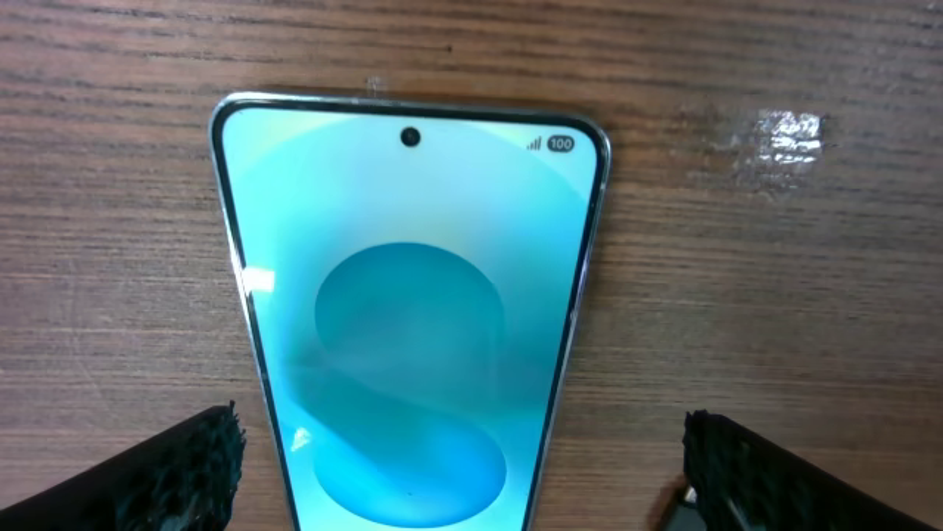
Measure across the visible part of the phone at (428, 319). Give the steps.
Actual span ≈ 7.1 cm
Edges: (245, 309), (572, 327)
Span in pixels = √((572 - 245)² + (327 - 309)²) = 327 px
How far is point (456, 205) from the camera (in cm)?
9.0
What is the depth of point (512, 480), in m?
0.131
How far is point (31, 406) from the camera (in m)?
0.120
